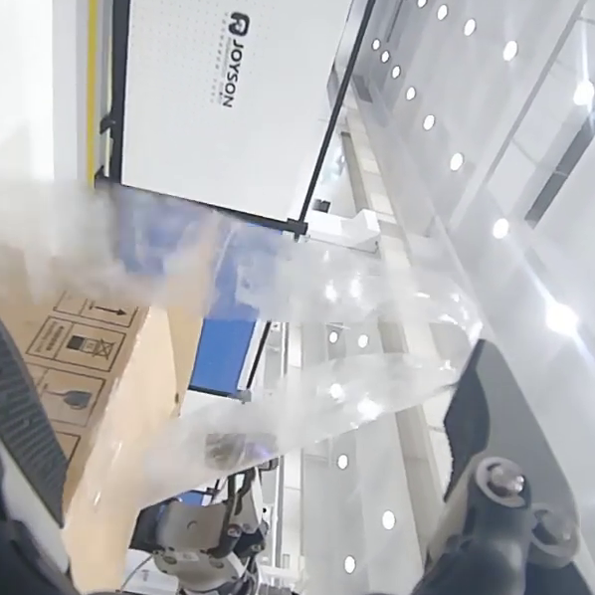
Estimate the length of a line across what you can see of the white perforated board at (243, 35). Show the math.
True size ≈ 93.3 cm
Endpoints: (130, 9), (333, 57)
Apparent size = √((333 - 130)² + (57 - 9)²) = 209 px
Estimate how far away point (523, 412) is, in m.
0.097
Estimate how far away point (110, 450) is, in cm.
26.4
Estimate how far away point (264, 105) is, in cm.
227.7
